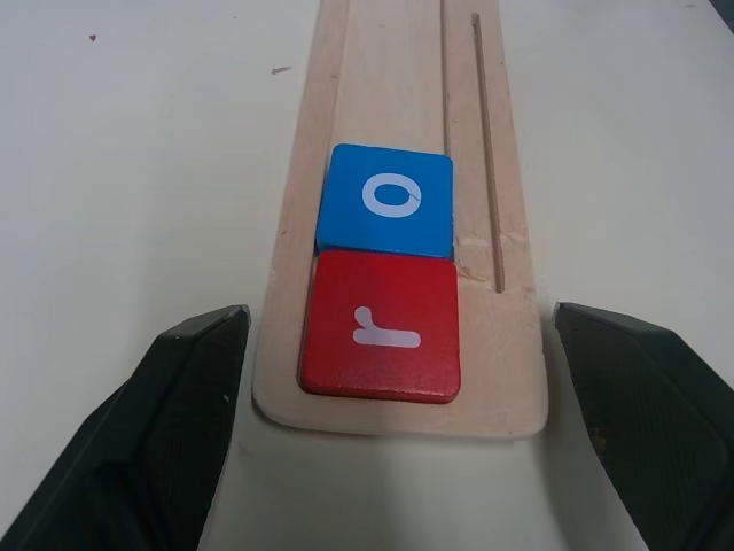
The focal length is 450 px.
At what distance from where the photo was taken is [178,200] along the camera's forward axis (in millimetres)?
119

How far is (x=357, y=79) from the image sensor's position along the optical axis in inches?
5.45

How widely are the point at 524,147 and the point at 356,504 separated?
10.6cm

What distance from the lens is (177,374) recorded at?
0.228 ft

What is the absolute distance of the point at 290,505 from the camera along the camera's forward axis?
0.276 feet

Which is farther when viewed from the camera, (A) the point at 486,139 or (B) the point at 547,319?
(A) the point at 486,139

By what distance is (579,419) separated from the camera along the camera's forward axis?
9.5 cm

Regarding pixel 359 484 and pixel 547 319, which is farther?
pixel 547 319

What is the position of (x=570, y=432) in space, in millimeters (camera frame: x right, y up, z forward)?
(42, -32, 93)

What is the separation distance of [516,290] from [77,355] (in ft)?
0.325

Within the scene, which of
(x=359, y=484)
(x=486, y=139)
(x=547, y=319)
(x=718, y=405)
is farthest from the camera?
(x=486, y=139)

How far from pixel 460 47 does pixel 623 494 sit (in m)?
0.135

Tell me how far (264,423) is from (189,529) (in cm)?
2.3

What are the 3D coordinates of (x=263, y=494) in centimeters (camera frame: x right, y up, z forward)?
(-2.0, -4.1, 8.5)

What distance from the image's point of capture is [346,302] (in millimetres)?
95

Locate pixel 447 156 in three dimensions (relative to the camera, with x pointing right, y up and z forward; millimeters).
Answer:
(21, 31, 117)

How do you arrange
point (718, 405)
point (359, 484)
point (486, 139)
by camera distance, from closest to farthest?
1. point (718, 405)
2. point (359, 484)
3. point (486, 139)

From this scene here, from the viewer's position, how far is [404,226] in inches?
4.12

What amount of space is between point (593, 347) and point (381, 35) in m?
0.121

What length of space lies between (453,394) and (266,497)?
41 mm

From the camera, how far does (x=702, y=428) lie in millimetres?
61

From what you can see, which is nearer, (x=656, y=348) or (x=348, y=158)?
(x=656, y=348)

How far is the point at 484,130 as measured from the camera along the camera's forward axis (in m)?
0.129
